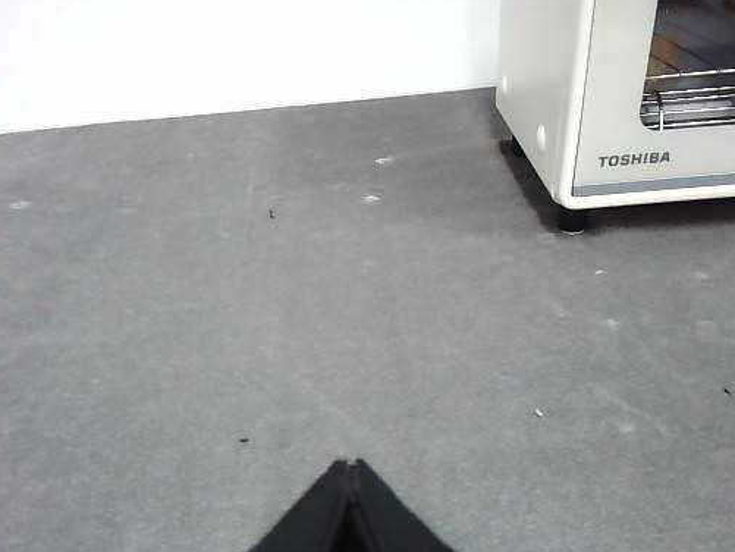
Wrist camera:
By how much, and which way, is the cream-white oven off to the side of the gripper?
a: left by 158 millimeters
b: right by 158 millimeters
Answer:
b
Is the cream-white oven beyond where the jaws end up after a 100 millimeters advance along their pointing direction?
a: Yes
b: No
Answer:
a
